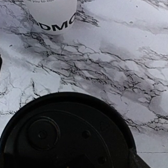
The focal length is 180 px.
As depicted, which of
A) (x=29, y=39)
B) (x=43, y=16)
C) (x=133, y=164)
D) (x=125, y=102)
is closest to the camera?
(x=133, y=164)

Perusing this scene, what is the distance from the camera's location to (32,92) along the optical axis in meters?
0.241

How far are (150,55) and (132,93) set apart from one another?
69mm

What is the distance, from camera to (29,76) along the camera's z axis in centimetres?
24.8

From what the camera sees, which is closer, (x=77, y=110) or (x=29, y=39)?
(x=77, y=110)

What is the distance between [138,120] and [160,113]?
35 mm

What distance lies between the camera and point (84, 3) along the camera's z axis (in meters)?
0.288

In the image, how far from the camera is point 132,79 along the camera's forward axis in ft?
0.811

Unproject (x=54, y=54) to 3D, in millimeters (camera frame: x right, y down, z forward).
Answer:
(-44, -44, 259)

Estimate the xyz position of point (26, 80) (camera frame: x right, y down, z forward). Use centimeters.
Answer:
(-8.3, -0.5, 24.7)

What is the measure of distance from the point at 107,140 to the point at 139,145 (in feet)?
0.497

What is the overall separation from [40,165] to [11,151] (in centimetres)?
1.8

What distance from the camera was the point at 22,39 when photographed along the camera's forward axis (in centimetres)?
26.7

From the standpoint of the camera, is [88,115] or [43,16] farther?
[43,16]

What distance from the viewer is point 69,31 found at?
27.1 centimetres

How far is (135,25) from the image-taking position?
0.275 m

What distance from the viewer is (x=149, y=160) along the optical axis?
214 millimetres

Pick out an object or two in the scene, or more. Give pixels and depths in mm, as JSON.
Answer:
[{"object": "black lid", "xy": [64, 142], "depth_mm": 91}]
